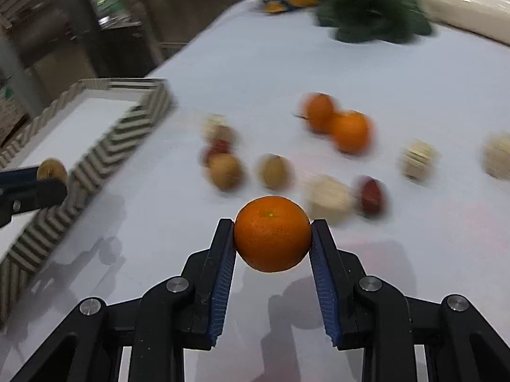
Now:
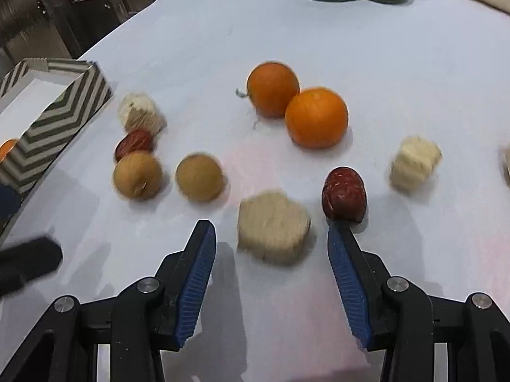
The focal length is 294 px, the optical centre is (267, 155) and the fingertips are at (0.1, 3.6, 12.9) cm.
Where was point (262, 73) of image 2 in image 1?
[310, 100]
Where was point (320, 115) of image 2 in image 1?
[357, 131]
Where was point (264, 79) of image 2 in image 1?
[315, 105]
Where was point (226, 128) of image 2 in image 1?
[287, 140]
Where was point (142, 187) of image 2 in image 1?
[233, 178]
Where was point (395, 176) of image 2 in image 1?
[407, 175]
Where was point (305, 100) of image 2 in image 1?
[345, 120]
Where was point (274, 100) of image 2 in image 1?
[322, 120]
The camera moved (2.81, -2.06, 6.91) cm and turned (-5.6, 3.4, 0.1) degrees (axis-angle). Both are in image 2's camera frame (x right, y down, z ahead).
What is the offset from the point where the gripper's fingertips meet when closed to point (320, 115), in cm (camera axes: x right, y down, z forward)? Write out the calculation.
Match in image 1: (357, 131)
Lens distortion: too large to triangulate
Depth by eye ≈ 14.3 cm
Right of the camera = (x - centre x) * depth / focal length = (320 - 267) * 14.3 / 294 = 2.6 cm
Down from the camera = (y - centre y) * depth / focal length = (115 - 155) * 14.3 / 294 = -1.9 cm
From the fingertips = (right, down, depth) - fingertips = (2.6, -1.9, 14.3) - (0.1, 3.6, 12.9) = (2.5, -5.5, 1.4) cm
Between the fingers? no
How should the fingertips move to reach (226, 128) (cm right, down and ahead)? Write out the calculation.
Match in image 1: (287, 140)
Lens distortion: small
With the camera's turn undone = (287, 140) rotated by (5.6, -3.4, -0.1) degrees = (270, 111)
Shift in x = 270 - 226 = 44 px
Pixels from centre = 270 - 267 = 3 px
Depth = (focal length * move right - pixels from centre * move ahead) / shift = (294 * 2.81 - 3 * 6.91) / 44 = (826.14 - 20.73) / 44 = 805.41 / 44 = 18.3 cm
Right of the camera = (x - centre x) * depth / focal length = (226 - 267) * 18.3 / 294 = -2.6 cm
Down from the camera = (y - centre y) * depth / focal length = (128 - 155) * 18.3 / 294 = -1.7 cm
From the fingertips = (right, down, depth) - fingertips = (-2.6, -1.7, 18.3) - (0.1, 3.6, 12.9) = (-2.7, -5.3, 5.4) cm
Between the fingers? no
